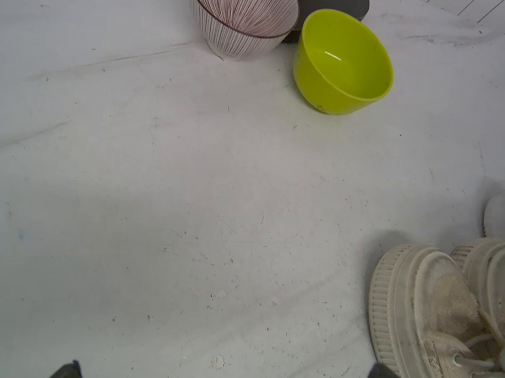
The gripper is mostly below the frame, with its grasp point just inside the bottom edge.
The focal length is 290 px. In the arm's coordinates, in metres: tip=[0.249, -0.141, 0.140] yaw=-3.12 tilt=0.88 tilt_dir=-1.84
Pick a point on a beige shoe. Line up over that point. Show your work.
Beige shoe: pixel (436, 337)
Spot straight below the gripper: (155, 351)
Offset right in the image ≈ 0.209 m
Offset up in the image ≈ 0.006 m
Image right, in the arm's axes = (cos(yaw), sin(yaw)) = (cos(-3.12), sin(-3.12)) = (-1.000, -0.022)
Image up, in the arm's axes = (-sin(yaw), cos(yaw)) = (0.022, -1.000)
Move = offset right × image right + offset up × image up = 0.209 × (-1.000, -0.022) + 0.006 × (0.022, -1.000) = (-0.209, -0.011) m
Goal = tip + move = (0.249, -0.141) + (-0.209, -0.011) = (0.040, -0.152) m
Distance to move = √((-0.209)² + (-0.011)²) = 0.209 m
Lined up to begin with (within 0.02 m)? 0.209 ≥ 0.02, so no
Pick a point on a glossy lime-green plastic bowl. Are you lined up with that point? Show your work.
Glossy lime-green plastic bowl: pixel (344, 76)
Spot straight below the gripper: (155, 351)
Offset right in the image ≈ 0.205 m
Offset up in the image ≈ 0.280 m
Image right, in the arm's axes = (cos(yaw), sin(yaw)) = (cos(-3.12), sin(-3.12)) = (-1.000, -0.022)
Image up, in the arm's axes = (-sin(yaw), cos(yaw)) = (0.022, -1.000)
Move = offset right × image right + offset up × image up = 0.205 × (-1.000, -0.022) + 0.280 × (0.022, -1.000) = (-0.199, -0.285) m
Goal = tip + move = (0.249, -0.141) + (-0.199, -0.285) = (0.050, -0.426) m
Distance to move = √((-0.199)² + (-0.285)²) = 0.348 m
Lined up (within 0.02 m)? 0.348 ≥ 0.02, so no
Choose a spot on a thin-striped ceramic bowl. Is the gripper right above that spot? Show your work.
Thin-striped ceramic bowl: pixel (246, 8)
Spot straight below the gripper: (155, 351)
Offset right in the image ≈ 0.074 m
Offset up in the image ≈ 0.320 m
Image right, in the arm's axes = (cos(yaw), sin(yaw)) = (cos(-3.12), sin(-3.12)) = (-1.000, -0.022)
Image up, in the arm's axes = (-sin(yaw), cos(yaw)) = (0.022, -1.000)
Move = offset right × image right + offset up × image up = 0.074 × (-1.000, -0.022) + 0.320 × (0.022, -1.000) = (-0.067, -0.322) m
Goal = tip + move = (0.249, -0.141) + (-0.067, -0.322) = (0.182, -0.463) m
Distance to move = √((-0.067)² + (-0.322)²) = 0.329 m
Lined up (within 0.02 m)? 0.329 ≥ 0.02, so no
